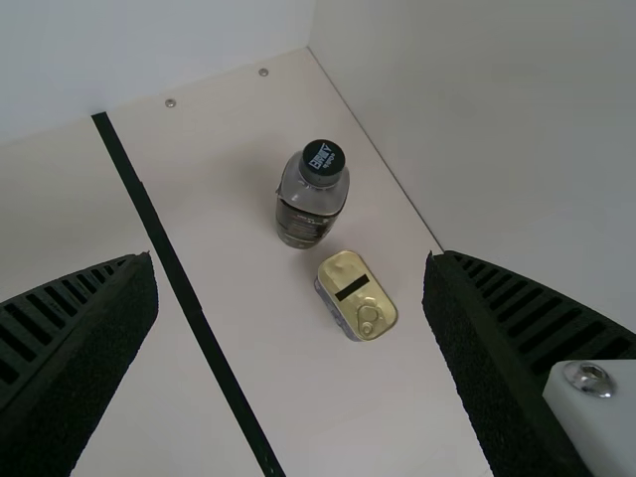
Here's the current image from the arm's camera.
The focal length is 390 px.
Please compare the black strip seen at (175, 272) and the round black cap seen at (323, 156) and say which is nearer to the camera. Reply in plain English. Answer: From the camera's viewpoint, the closer of the black strip seen at (175, 272) and the round black cap seen at (323, 156) is the round black cap.
